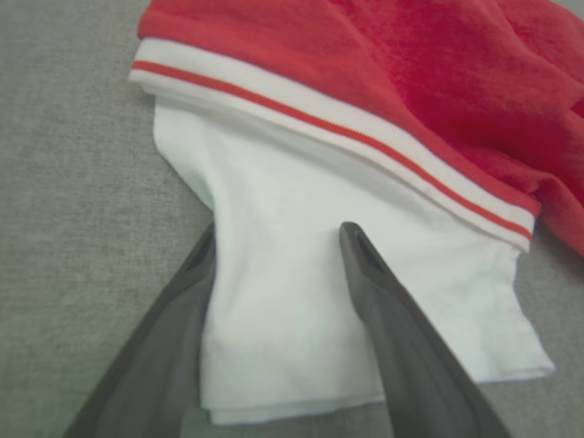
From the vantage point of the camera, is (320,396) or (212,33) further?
(212,33)

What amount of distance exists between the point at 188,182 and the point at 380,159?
6.9cm

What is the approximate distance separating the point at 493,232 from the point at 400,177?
43 millimetres

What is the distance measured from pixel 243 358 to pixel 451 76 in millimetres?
126

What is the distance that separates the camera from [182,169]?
0.340ft

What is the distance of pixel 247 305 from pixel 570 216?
0.13m

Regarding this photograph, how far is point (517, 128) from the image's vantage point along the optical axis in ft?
0.36

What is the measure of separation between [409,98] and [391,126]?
0.073 feet

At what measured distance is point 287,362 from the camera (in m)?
0.08

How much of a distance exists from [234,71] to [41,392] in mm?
108

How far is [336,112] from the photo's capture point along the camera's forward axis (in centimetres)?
10.9

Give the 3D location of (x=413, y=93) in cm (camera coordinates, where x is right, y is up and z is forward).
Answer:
(5.1, 5.2, 12.0)

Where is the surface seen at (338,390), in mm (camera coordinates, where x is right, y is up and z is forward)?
(13, -48, 83)

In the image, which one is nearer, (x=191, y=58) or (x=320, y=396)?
(x=320, y=396)

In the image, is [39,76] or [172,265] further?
[39,76]

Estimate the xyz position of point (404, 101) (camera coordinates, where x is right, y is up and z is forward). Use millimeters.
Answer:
(47, 50, 122)

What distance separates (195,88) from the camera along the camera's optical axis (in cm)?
10.6

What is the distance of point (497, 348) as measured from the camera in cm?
9.8

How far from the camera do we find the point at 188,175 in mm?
103

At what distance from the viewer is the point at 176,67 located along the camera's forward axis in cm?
10.5

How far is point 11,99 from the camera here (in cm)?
10.5
